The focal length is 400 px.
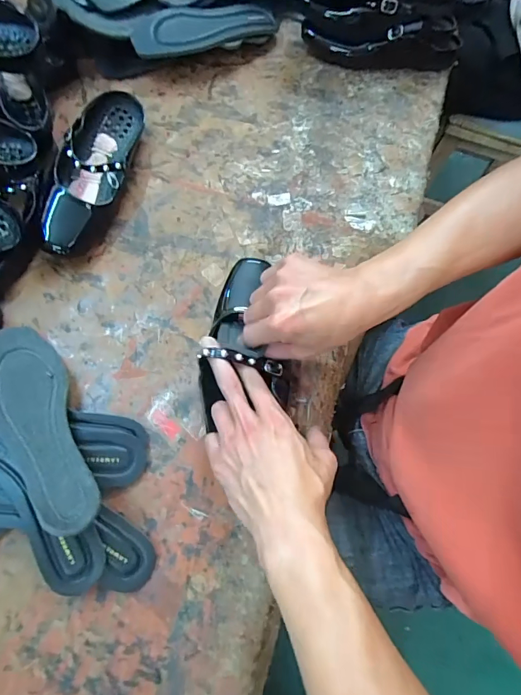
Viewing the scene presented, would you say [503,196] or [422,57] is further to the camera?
[422,57]

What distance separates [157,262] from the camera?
18.79 inches

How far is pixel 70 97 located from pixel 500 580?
28.46 inches

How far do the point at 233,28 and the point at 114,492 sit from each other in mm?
628

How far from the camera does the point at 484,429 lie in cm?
29.6

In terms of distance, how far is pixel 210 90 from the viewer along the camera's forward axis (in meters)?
0.571

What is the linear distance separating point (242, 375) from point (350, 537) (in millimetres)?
246

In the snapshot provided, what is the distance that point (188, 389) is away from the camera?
429 millimetres

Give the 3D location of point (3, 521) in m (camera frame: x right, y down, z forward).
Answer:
(-0.226, 0.152, 0.343)

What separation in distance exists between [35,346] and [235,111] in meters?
0.412

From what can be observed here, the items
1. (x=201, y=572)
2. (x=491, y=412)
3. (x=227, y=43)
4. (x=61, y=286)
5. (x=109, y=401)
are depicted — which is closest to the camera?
(x=491, y=412)

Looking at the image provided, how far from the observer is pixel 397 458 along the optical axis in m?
0.406

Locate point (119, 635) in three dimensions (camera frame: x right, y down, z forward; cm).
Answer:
(-12.5, 25.4, 34.9)

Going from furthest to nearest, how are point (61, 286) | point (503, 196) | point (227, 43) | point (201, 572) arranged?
1. point (227, 43)
2. point (61, 286)
3. point (201, 572)
4. point (503, 196)

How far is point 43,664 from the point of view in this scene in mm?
337

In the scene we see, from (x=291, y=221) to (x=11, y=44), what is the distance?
37.3cm

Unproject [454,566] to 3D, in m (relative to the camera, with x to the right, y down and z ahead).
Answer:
(0.145, 0.163, 0.304)

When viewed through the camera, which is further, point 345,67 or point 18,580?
point 345,67

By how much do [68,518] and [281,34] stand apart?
0.719 meters

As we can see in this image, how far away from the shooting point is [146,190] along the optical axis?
50.3 centimetres

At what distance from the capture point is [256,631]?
35.7cm

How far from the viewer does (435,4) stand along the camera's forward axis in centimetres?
53.7

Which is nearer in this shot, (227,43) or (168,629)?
(168,629)
